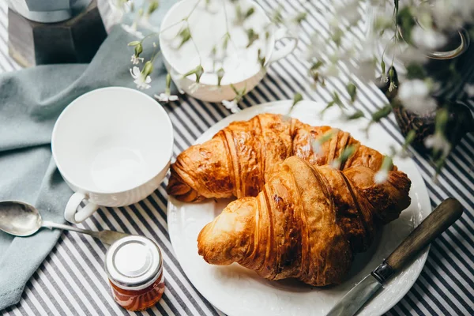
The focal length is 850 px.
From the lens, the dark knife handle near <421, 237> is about 63.4 cm away.
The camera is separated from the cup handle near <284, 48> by 68.8 cm.
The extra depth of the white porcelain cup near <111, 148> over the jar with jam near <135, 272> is 9.8 cm.
